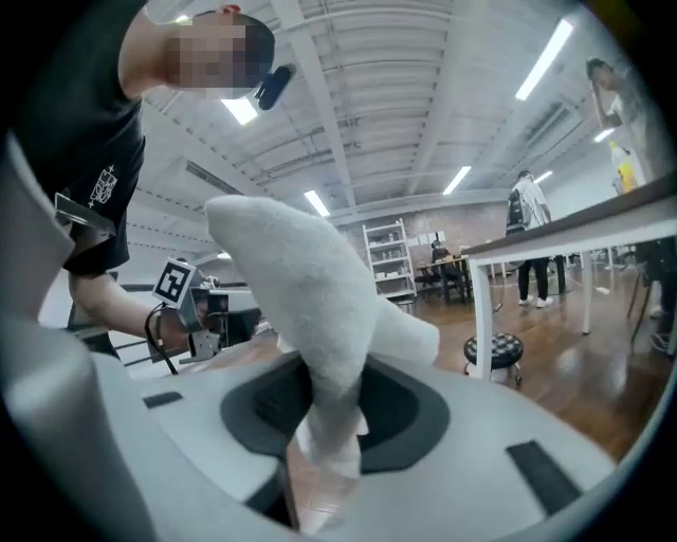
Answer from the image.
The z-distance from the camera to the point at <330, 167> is 9.2 ft.
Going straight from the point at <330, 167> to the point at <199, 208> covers 10.2 ft.
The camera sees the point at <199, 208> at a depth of 9.5 ft.
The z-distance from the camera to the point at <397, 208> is 13.6 ft.
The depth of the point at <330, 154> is 8.0 ft.
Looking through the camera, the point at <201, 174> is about 6.1 ft away.
